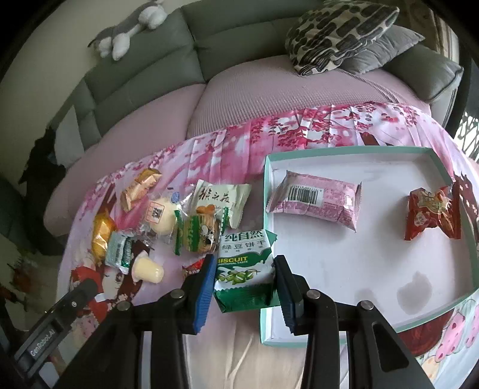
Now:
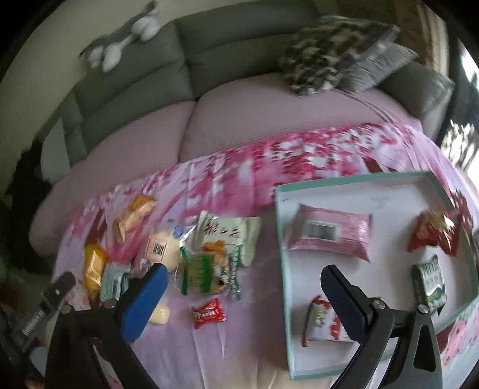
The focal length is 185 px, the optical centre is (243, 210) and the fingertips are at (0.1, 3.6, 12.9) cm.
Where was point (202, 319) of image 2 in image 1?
[189, 276]
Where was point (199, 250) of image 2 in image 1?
[192, 213]
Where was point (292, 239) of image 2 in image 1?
[275, 202]
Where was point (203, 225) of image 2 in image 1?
[199, 191]
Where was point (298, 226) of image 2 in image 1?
[282, 190]
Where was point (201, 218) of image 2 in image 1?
[197, 186]
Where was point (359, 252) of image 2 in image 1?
[344, 219]
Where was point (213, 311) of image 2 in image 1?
[199, 269]
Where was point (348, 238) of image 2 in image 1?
[331, 203]
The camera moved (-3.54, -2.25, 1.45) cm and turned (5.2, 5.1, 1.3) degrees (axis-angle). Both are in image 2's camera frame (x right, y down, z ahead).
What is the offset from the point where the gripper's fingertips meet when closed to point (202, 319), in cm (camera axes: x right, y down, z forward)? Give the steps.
Match in image 1: (189, 276)
Lens distortion: noticeable, but triangulation still works here
Without the rotation = (189, 276) rotated by (-5.2, -5.1, -1.3) degrees = (170, 300)
Disparity in x = 170 - 202 = -32 px
Pixels from centre = 170 - 243 = -73 px
Depth = (focal length × move right - pixels from centre × move ahead) / disparity = (185 × (-3.54) - (-73) × 1.45) / (-32) = (-654.9 - (-105.85)) / (-32) = -549.05 / (-32) = 17.2 cm
Right of the camera ≈ -4.4 cm
Down from the camera ≈ 11.8 cm
From the fingertips = (right, down, depth) - fingertips = (-4.4, 11.8, 17.2) - (0.1, 3.6, 12.9) = (-4.5, 8.2, 4.3) cm
Between the fingers? no
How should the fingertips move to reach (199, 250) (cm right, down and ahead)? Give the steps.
Match in image 1: (192, 213)
Lens distortion: small
Without the rotation = (192, 213) rotated by (-5.2, -5.1, -1.3) degrees = (174, 232)
Disparity in x = 174 - 199 = -25 px
Pixels from centre = 174 - 243 = -69 px
Depth = (focal length × move right - pixels from centre × move ahead) / disparity = (185 × (-3.54) - (-69) × 1.45) / (-25) = (-654.9 - (-100.05)) / (-25) = -554.85 / (-25) = 22.2 cm
Right of the camera ≈ -5.4 cm
Down from the camera ≈ 4.9 cm
From the fingertips = (right, down, depth) - fingertips = (-5.4, 4.9, 22.2) - (0.1, 3.6, 12.9) = (-5.5, 1.3, 9.3) cm
Between the fingers? no
